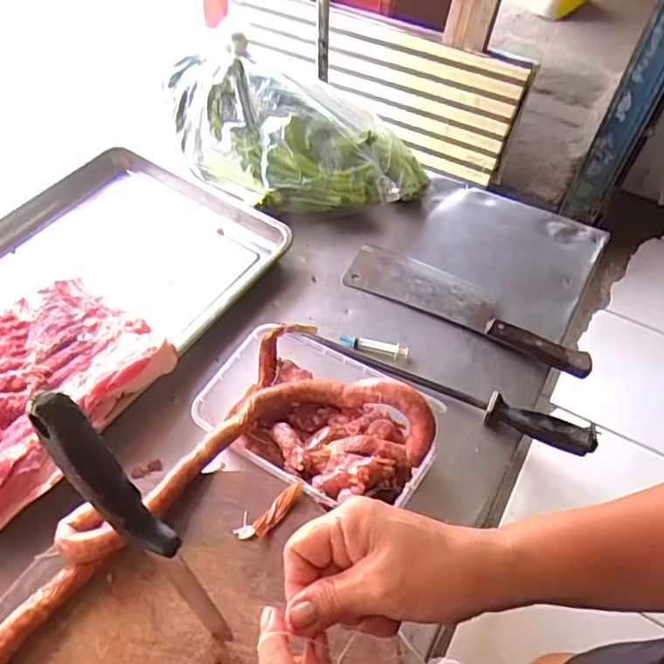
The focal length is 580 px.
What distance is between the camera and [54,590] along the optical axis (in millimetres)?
502

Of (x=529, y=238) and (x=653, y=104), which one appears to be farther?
(x=653, y=104)

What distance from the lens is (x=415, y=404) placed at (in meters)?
0.646

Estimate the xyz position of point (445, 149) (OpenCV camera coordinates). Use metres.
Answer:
(0.286, -0.460, 1.474)

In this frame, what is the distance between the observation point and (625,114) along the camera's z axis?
1498 millimetres

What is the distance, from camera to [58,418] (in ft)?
0.962

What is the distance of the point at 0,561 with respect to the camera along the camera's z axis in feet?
2.175

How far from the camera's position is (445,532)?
0.320 m

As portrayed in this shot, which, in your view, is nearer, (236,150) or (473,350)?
(473,350)

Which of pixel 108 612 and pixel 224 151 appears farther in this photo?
pixel 224 151

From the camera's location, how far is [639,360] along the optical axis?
5.137ft

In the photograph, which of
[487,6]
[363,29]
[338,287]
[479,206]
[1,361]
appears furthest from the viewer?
[363,29]

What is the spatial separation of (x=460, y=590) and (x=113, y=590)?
34.7 cm

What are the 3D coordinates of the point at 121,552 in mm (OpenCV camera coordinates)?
(-189, 199, 526)

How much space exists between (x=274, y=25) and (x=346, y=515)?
5.473 feet

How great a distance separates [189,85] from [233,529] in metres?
0.690

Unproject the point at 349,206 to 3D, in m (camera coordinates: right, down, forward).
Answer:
(0.028, -0.194, 0.905)

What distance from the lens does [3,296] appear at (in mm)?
999

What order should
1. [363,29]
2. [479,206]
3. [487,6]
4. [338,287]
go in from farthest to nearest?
[363,29]
[487,6]
[479,206]
[338,287]

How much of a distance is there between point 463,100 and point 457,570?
1.309 m

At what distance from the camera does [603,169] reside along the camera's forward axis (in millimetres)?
1659

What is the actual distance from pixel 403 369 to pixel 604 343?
41.76 inches

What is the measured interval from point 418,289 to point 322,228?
18.5cm
